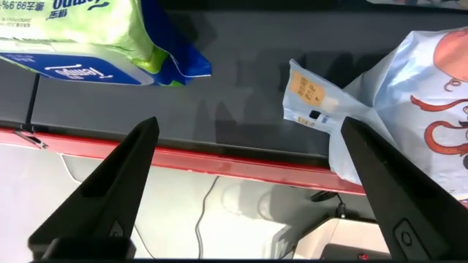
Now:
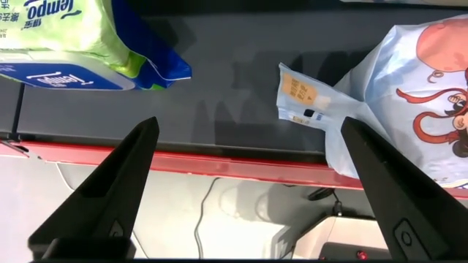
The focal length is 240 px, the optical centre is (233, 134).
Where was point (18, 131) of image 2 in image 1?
[32, 122]
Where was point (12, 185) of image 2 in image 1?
[15, 173]
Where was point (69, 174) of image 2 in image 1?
[74, 167]
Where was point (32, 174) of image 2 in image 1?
[36, 163]
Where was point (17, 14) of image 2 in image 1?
[42, 4]
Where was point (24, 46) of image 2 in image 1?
[48, 37]
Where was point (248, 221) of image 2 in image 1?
[250, 219]
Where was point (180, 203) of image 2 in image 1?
[182, 198]
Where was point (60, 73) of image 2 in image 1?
[80, 65]
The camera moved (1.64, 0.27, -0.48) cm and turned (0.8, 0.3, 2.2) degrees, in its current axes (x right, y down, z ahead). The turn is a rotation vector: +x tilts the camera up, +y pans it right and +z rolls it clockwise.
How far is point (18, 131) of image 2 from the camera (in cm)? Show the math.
In image 1: (32, 122)
Lens distortion: small
Corrected for the turn = (32, 122) rotated by (-0.8, -0.3, -2.2) degrees = (30, 133)
Disparity in x = 30 - 18 = 12 px
Pixels from centre = 30 - 233 = -203 px
Depth = (focal length * move right - pixels from centre * move ahead) / disparity = (240 * 1.64 - (-203) * (-0.48)) / 12 = (393.6 - 97.44) / 12 = 296.16 / 12 = 24.7 cm
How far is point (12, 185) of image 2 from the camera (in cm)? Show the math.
In image 1: (15, 173)
Lens distortion: small
Corrected for the turn = (15, 173) rotated by (-0.8, -0.3, -2.2) degrees = (14, 185)
Disparity in x = 14 - 12 = 2 px, too small to triangulate
Depth by eye: about 119.3 cm
